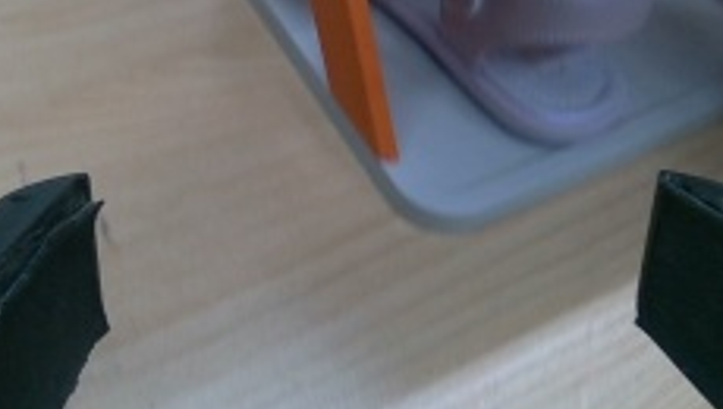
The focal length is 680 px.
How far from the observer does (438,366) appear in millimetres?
211

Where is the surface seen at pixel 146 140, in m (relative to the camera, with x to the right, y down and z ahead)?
(-0.079, -0.024, 0.244)

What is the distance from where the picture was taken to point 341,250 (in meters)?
0.229

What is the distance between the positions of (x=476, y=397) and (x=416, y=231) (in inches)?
2.29

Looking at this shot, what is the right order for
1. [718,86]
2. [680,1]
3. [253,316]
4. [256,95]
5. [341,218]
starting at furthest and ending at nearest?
[680,1], [718,86], [256,95], [341,218], [253,316]

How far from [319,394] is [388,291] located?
4.1 cm

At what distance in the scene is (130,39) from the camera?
0.889 feet

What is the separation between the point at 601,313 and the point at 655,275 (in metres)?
0.137

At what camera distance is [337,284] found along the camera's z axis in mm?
222

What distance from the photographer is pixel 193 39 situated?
0.275 metres

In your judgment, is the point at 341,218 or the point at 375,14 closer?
the point at 341,218

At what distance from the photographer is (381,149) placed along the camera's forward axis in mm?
234

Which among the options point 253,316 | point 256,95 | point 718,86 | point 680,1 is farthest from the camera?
point 680,1

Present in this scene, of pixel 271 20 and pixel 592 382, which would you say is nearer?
pixel 592 382

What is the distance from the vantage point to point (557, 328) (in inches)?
8.81

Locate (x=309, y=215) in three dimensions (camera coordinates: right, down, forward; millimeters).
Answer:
(-18, 4, 235)

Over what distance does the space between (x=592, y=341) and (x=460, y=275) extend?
0.045 metres

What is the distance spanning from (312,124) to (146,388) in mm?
114

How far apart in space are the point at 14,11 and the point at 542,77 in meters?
0.216

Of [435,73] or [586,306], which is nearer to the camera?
[586,306]

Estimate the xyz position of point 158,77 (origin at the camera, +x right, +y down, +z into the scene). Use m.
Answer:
(-0.080, -0.050, 0.261)

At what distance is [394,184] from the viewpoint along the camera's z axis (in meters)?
0.233

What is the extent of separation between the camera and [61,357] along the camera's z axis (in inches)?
3.26
